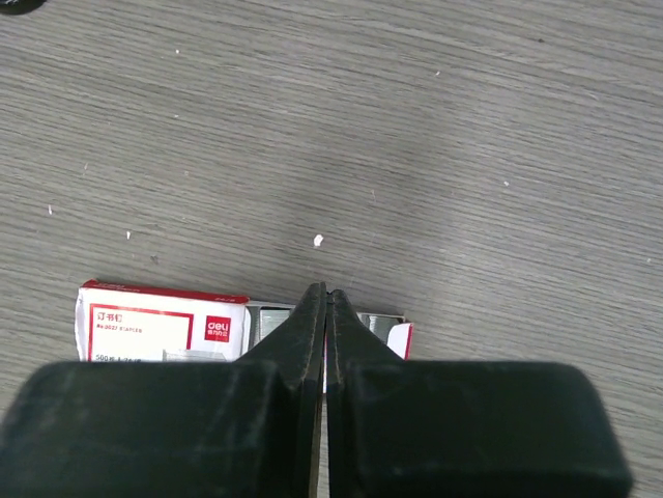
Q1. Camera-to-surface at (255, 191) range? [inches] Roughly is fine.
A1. 7 inches

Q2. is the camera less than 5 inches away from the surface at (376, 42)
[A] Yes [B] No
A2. B

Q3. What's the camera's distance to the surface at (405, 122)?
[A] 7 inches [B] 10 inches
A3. A

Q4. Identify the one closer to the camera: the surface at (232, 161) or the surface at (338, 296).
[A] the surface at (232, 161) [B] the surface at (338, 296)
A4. B

